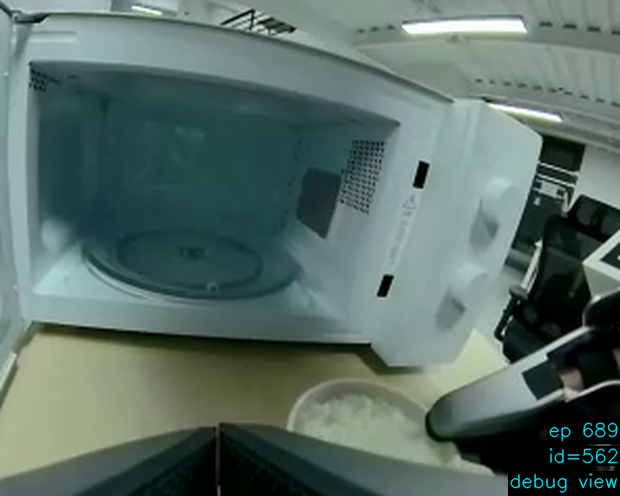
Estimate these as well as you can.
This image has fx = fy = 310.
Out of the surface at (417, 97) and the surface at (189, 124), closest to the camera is the surface at (417, 97).
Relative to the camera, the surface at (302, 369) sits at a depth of 0.281m.
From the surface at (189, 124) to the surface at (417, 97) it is 0.310m.
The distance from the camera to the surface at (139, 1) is 3.167m.
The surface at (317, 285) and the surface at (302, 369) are 0.098m apart.
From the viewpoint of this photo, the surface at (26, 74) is 0.141m away.
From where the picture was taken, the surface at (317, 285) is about 0.349m away.
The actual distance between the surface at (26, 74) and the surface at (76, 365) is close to 0.223m.
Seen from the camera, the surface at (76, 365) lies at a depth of 0.192m.
